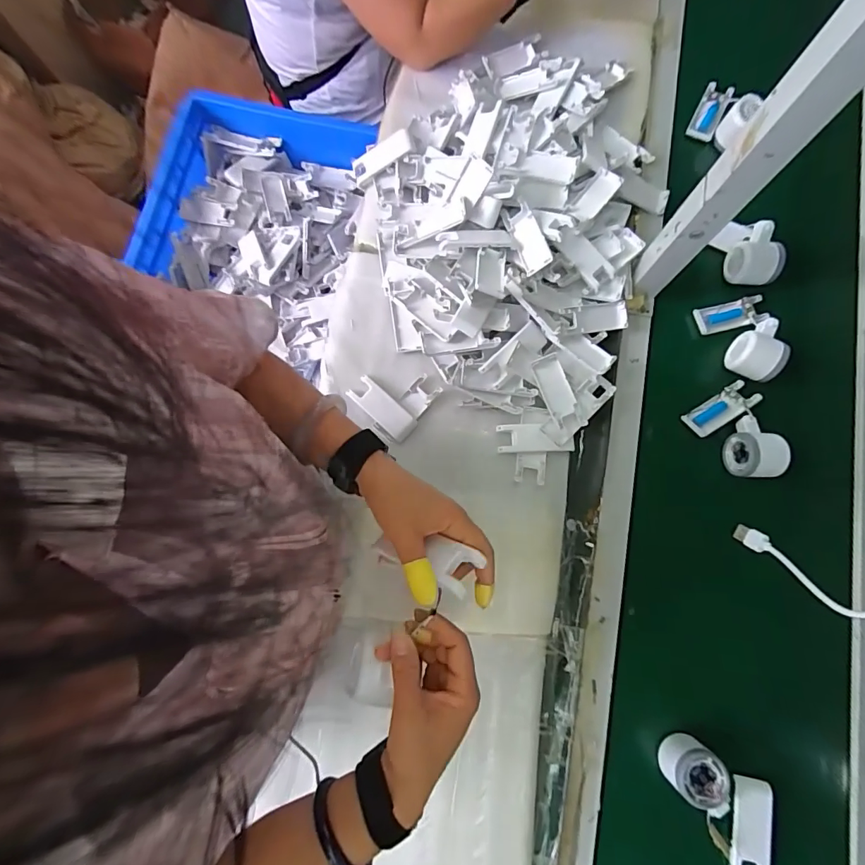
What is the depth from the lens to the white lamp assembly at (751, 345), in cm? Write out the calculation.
Edges: (722, 304), (774, 378)
Actual span across the line of sight ≈ 12.8 cm
Span in pixels = √((774 − 722)² + (378 − 304)²) = 90 px
Focal length ≈ 450 px
Depth = focal length × actual span / span in pixels = 450 × 12.8 / 90 = 64.0 cm
